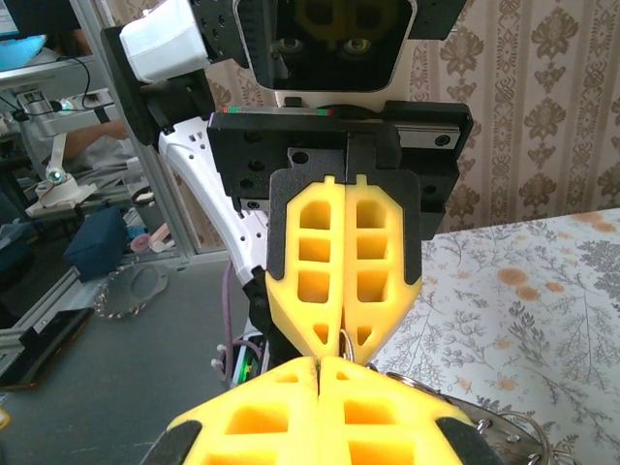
Question: Tell me the distance between the camera and the spot at pixel column 369, row 320. Report lengths in cm. Number only.
Answer: 11.8

Question: Which sits closer to the camera, the spot at pixel column 25, row 271 or the spot at pixel column 406, row 272, in this frame?
Answer: spot at pixel column 406, row 272

Question: The spot at pixel column 605, row 259 is how far from the spot at pixel column 369, row 320, in cm? Number only.
Answer: 59.3

Question: Estimate depth: the spot at pixel column 56, row 198. Report lengths in cm. Number only.
Answer: 116.2

Question: Which of the spot at pixel column 605, row 259 or the spot at pixel column 534, row 97 is the shorter distance from the camera?
Answer: spot at pixel column 605, row 259

Question: What's the camera depth reading for the spot at pixel column 246, row 81, in cm? Number only.
Answer: 63.5

